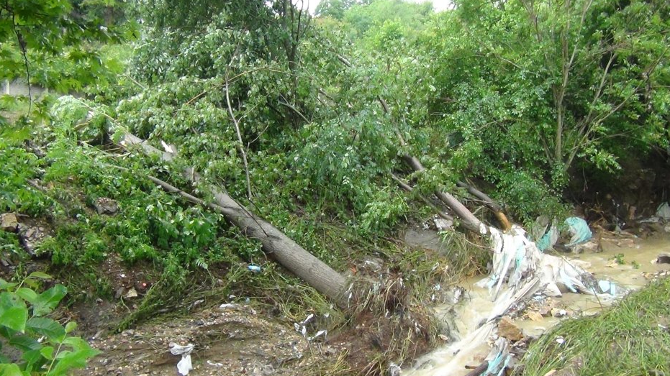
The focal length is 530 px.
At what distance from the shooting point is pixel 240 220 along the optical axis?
18.3 ft

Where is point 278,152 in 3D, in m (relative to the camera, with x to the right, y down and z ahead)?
(-0.74, -0.47, 7.00)

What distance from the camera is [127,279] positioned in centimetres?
467

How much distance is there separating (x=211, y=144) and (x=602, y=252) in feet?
18.5

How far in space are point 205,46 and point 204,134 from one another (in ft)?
4.79

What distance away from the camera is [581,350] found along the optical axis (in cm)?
379

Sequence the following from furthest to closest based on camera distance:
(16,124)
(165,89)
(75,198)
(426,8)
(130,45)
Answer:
(426,8) > (130,45) > (165,89) > (75,198) > (16,124)

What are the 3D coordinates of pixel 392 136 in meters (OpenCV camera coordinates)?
(0.77, -0.69, 7.11)

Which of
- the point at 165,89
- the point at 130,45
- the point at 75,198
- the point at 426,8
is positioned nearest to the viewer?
the point at 75,198

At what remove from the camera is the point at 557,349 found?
390 centimetres

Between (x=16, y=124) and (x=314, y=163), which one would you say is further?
(x=314, y=163)

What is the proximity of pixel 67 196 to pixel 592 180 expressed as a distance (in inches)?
324

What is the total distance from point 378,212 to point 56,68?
399cm

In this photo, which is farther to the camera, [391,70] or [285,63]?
[391,70]

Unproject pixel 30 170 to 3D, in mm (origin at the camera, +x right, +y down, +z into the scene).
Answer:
(-2411, -137, 4258)

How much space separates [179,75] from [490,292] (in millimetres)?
4722

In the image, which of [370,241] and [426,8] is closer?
[370,241]

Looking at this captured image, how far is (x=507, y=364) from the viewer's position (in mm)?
3930

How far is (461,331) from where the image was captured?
5.15m

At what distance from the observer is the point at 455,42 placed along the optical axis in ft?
26.8

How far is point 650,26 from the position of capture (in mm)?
7384

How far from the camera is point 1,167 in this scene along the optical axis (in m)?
3.46

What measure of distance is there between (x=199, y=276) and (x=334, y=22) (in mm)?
5283
